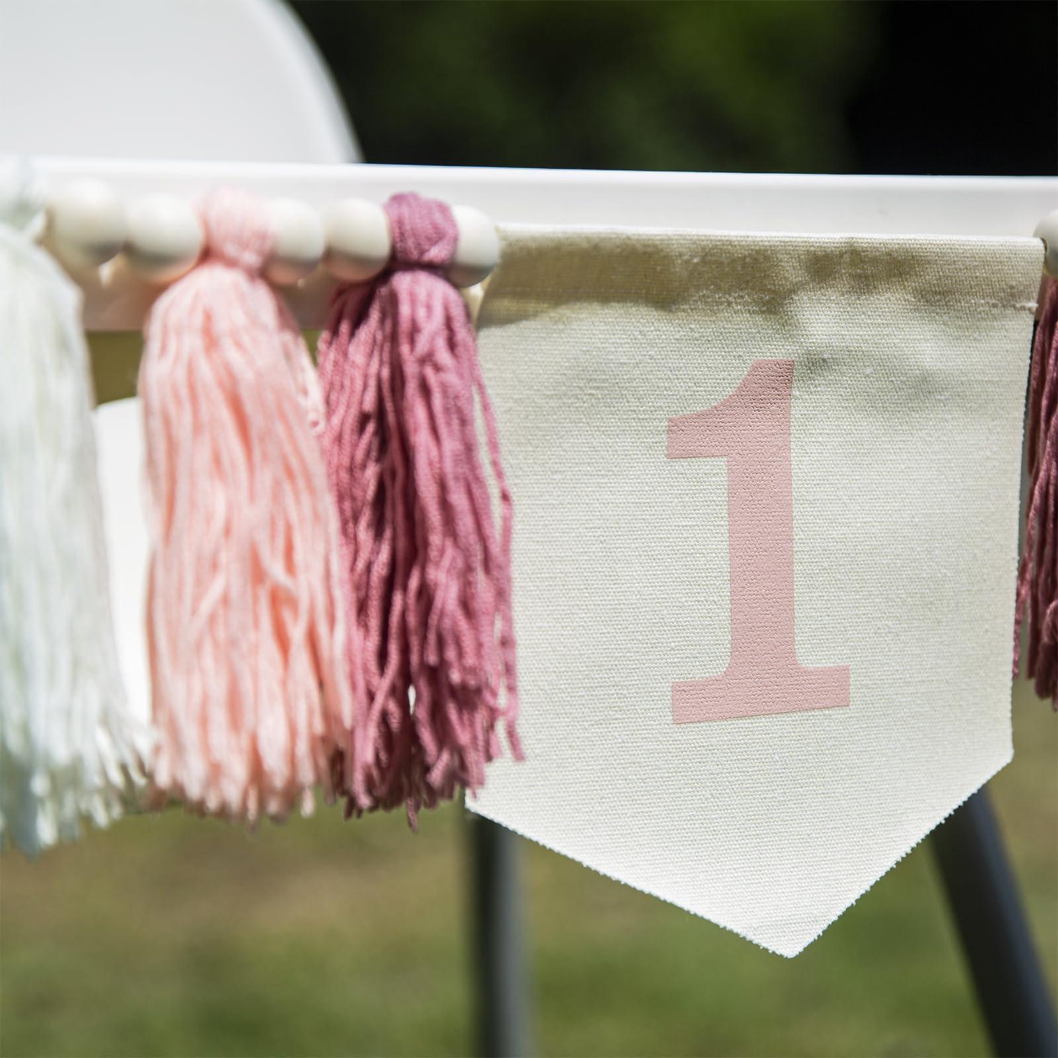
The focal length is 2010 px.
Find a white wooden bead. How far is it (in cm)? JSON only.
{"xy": [86, 225], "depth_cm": 40.0}
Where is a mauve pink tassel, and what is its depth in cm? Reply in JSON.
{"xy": [420, 521], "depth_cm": 41.9}
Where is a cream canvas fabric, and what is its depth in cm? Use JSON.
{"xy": [675, 555], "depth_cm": 47.2}
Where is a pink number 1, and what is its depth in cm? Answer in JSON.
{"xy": [754, 557], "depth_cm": 48.0}
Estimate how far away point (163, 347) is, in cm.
40.9
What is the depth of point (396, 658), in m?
0.420
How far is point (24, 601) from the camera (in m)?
0.388
